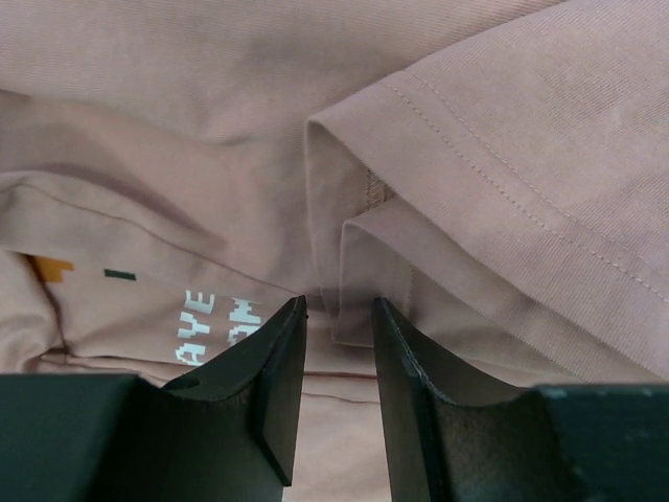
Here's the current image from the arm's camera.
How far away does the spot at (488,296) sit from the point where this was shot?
Roughly 11.1 cm.
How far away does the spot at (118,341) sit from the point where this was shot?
Roughly 18.7 cm.
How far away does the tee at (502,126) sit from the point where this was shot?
Roughly 10.8 cm.
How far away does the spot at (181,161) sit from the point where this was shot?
Roughly 14.2 cm.
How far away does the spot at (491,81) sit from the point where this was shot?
Roughly 10.5 cm.
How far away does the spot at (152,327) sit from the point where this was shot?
Roughly 18.1 cm.
